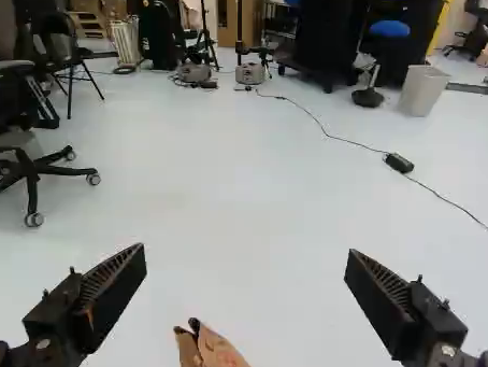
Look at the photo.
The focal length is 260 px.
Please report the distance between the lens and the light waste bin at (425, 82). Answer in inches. It's about 89.6 inches away.
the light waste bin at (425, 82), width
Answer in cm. Probably around 32.6 centimeters.
